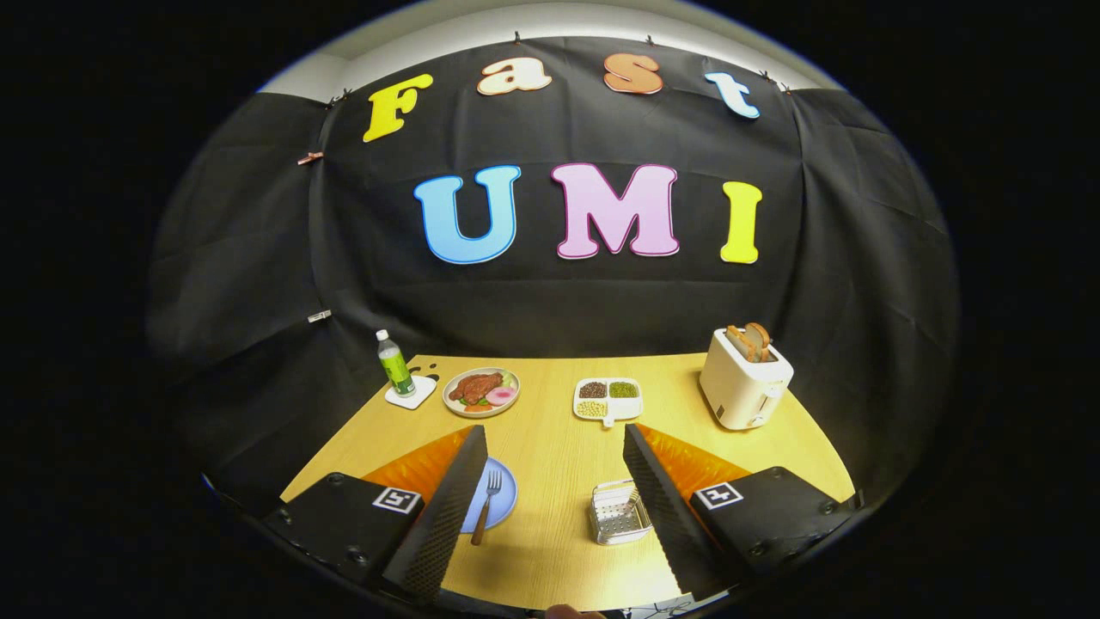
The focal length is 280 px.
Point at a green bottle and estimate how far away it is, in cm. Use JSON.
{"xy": [391, 358], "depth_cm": 62.7}
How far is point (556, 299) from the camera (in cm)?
78.7
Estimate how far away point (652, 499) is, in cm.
8.7
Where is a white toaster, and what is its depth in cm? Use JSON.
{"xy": [742, 385], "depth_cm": 41.6}
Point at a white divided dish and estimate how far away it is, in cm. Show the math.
Position in the image: (624, 407)
Opposite edges: (573, 402), (642, 402)
Apparent span = 642 - 573 = 69 px
Actual span: about 15.6 cm
Distance from the camera = focal length * actual span / apparent span = 280 * 15.6 / 69 = 63.3 cm
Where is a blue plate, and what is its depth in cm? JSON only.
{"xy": [502, 504], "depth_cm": 35.0}
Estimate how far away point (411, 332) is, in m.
0.91
